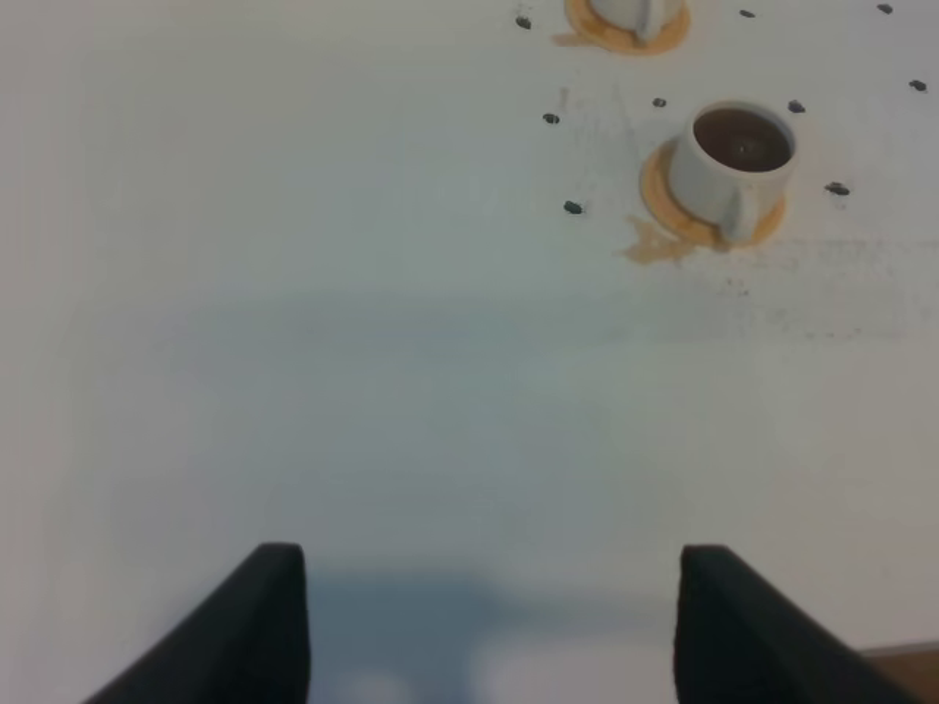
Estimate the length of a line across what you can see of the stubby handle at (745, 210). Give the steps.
Real size: about 2.8 cm
Endpoints: (730, 243), (755, 189)
Size in pixels = sqrt((755 - 730)^2 + (243 - 189)^2) = 60 px
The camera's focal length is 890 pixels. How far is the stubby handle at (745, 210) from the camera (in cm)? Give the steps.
Depth = focal length * real size / size in pixels = 890 * 2.8 / 60 = 41.5 cm
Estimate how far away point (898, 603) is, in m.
0.349
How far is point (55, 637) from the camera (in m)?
0.315
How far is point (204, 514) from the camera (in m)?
0.345
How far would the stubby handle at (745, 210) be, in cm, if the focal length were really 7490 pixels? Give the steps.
Depth = focal length * real size / size in pixels = 7490 * 2.8 / 60 = 349.5 cm
